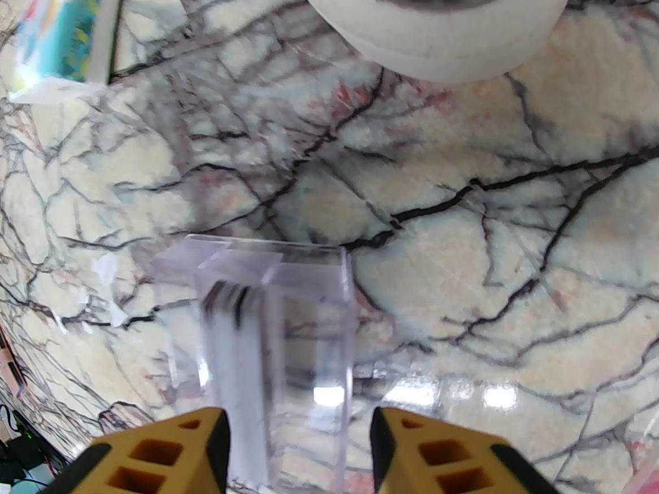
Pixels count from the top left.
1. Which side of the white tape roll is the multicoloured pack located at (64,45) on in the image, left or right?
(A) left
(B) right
(A)
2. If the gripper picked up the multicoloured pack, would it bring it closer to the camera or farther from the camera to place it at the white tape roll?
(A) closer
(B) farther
(A)
